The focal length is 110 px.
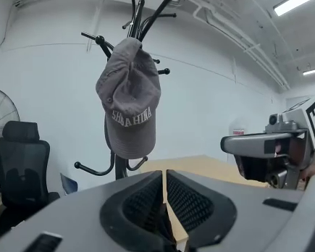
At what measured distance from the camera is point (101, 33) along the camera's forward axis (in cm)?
107.8

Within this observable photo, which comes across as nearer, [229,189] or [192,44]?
[229,189]

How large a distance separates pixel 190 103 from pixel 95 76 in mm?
1307

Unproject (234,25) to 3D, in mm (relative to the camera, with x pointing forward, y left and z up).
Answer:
(1144, -1314, 1669)

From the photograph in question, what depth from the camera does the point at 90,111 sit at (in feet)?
3.674

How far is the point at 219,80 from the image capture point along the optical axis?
1.721 metres

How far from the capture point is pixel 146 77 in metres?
0.235

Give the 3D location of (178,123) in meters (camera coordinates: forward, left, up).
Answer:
(1.473, -0.286, 0.032)

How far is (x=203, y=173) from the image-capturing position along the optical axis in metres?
0.970

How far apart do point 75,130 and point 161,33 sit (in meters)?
1.795

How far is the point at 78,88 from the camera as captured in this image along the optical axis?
1.057m

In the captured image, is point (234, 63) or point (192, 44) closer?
point (192, 44)

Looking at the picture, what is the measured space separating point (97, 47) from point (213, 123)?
2031mm

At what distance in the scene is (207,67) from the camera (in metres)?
1.624

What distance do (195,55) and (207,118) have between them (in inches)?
42.50

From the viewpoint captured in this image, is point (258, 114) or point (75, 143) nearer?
point (75, 143)

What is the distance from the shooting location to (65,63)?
0.971m

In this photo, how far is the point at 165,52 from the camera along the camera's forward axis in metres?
1.366

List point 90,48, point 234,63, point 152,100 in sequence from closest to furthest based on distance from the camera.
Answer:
point 152,100
point 90,48
point 234,63

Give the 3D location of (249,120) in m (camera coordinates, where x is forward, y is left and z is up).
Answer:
(2.049, -2.102, 0.079)

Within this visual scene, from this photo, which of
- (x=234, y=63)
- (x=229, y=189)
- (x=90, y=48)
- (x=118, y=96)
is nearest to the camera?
(x=229, y=189)

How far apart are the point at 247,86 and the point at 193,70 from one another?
1.713m

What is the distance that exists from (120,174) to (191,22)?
2514mm
